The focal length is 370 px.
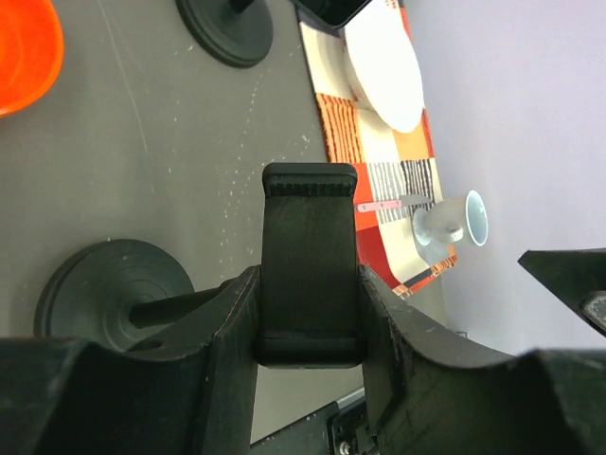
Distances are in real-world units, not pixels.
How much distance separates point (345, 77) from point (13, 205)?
0.43 m

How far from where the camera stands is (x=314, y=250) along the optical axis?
136 mm

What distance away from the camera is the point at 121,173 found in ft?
0.94

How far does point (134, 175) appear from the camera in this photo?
0.29m

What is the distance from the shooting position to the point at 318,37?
495 millimetres

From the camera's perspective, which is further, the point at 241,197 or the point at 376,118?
the point at 376,118

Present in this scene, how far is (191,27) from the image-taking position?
34.5 centimetres

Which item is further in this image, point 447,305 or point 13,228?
point 447,305

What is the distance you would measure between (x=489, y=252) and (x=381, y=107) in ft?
1.10

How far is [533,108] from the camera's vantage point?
2.046 ft

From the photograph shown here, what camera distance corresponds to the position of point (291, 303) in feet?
0.34

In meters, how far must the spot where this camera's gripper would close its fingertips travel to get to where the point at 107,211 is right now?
0.20

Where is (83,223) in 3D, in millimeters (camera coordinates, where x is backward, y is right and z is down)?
(-263, -161, -4)

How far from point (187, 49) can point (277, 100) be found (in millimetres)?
115

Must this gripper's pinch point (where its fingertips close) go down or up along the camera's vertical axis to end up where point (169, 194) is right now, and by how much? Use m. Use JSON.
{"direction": "up", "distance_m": 0.047}

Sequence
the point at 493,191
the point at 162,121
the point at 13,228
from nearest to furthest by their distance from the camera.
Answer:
the point at 13,228, the point at 162,121, the point at 493,191

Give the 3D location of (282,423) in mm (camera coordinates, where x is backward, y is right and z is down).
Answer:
(-64, -4, 34)

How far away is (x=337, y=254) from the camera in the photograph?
0.14 metres

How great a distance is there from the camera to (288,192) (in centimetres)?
14.2

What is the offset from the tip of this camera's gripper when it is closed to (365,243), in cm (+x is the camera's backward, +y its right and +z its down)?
(-34.8, 7.7, 0.1)

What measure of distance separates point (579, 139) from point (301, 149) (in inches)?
18.22

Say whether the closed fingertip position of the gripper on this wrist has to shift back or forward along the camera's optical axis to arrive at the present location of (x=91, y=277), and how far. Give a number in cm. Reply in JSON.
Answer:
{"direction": "forward", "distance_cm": 10.4}

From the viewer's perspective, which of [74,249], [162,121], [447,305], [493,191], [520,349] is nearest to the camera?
[520,349]

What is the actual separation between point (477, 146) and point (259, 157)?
1.560ft

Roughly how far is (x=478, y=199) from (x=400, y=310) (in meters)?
0.55

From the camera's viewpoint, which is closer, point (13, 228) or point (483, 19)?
point (13, 228)

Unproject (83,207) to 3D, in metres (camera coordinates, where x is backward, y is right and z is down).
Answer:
(-0.264, -0.161, -0.015)
